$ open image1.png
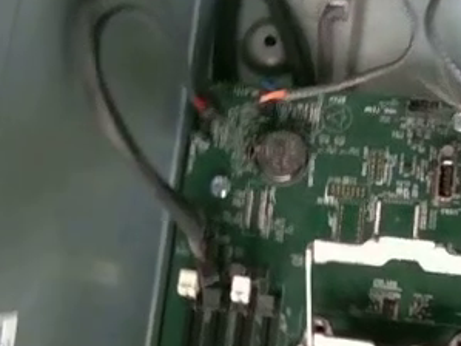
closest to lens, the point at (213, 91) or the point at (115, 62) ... The point at (115, 62)
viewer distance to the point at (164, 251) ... 9.7 inches
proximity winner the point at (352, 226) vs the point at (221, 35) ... The point at (352, 226)
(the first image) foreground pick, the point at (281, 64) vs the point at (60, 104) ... The point at (60, 104)
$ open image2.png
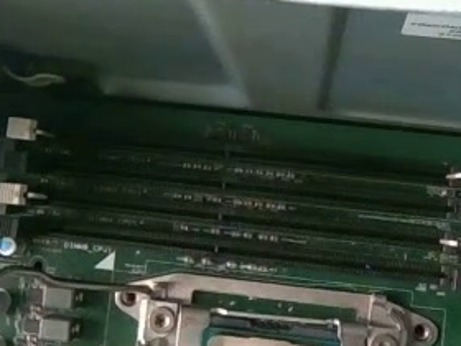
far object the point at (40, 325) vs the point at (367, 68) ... The point at (40, 325)
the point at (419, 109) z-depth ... 7.1 inches
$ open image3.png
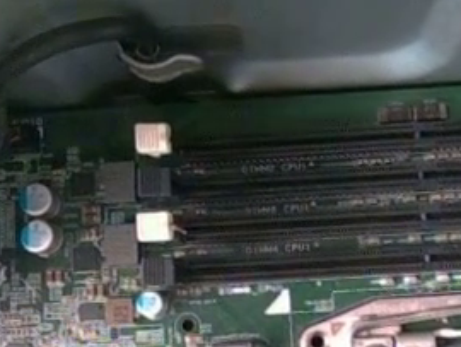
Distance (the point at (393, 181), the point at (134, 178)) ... 2.5 inches
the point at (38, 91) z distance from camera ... 6.6 inches
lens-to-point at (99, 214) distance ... 6.8 inches
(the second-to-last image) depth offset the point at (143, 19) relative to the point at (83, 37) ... -1.0 inches
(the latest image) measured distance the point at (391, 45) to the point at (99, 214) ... 3.2 inches
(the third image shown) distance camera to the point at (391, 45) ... 6.3 inches
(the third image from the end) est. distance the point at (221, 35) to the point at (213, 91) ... 1.3 inches
